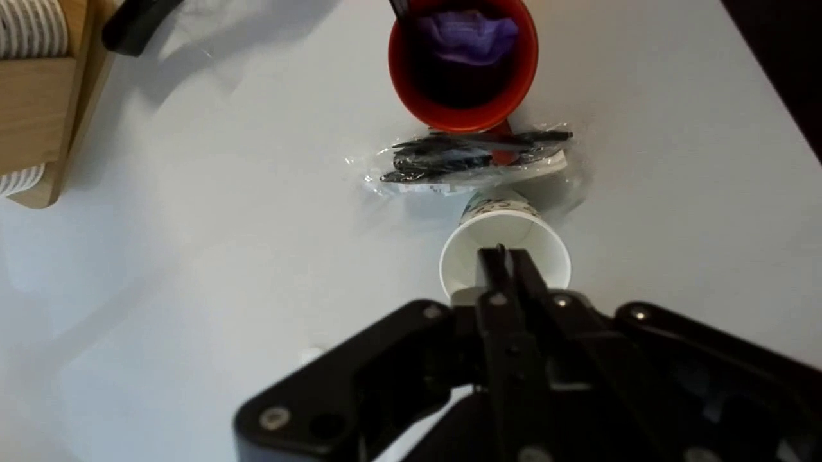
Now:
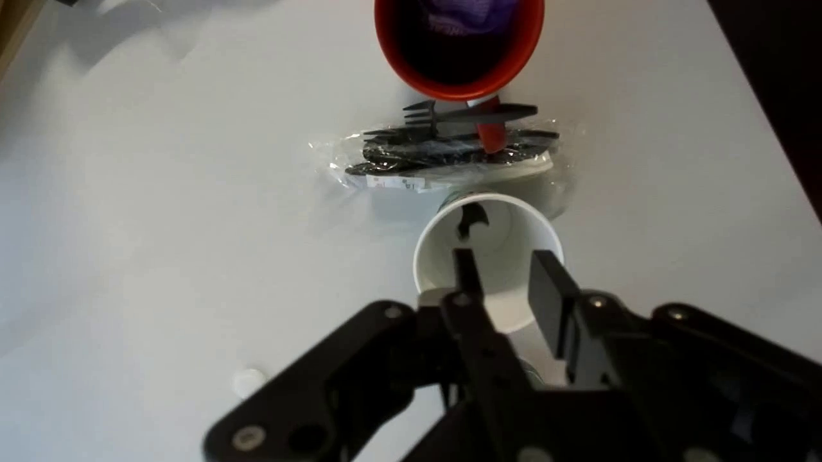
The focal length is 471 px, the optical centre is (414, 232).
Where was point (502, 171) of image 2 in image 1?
[519, 173]
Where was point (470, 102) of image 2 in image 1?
[479, 131]
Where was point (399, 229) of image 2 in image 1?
[430, 227]
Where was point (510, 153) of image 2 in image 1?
[525, 157]
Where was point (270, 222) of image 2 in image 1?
[318, 226]
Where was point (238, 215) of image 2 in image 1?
[291, 222]
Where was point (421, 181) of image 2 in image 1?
[447, 186]
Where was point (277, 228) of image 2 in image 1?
[324, 231]
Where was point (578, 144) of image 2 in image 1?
[591, 142]
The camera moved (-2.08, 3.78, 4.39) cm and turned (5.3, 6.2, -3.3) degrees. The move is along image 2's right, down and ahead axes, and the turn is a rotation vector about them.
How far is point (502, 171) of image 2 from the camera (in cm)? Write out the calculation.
Match in image 1: (519, 173)
Lens distortion: small
With the camera's turn undone = (519, 173) rotated by (-5.3, -6.2, 3.3) degrees = (468, 222)
Parallax in y = 222 - 171 = 51 px
Pixels from centre = 222 - 232 = -10 px
Depth = (focal length · move down - pixels from centre · move ahead) / parallax = (471 · 3.78 - (-10) · 4.39) / 51 = (1780.38 - (-43.9)) / 51 = 1824.28 / 51 = 35.8 cm
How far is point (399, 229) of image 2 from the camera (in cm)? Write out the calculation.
Match in image 1: (430, 227)
Lens distortion: small
With the camera's turn undone = (430, 227) rotated by (-5.3, -6.2, 3.3) degrees = (378, 270)
Parallax in y = 270 - 229 = 41 px
Pixels from centre = 270 - 232 = 38 px
Depth = (focal length · move down - pixels from centre · move ahead) / parallax = (471 · 3.78 - 38 · 4.39) / 41 = (1780.38 - 166.82) / 41 = 1613.56 / 41 = 39.4 cm
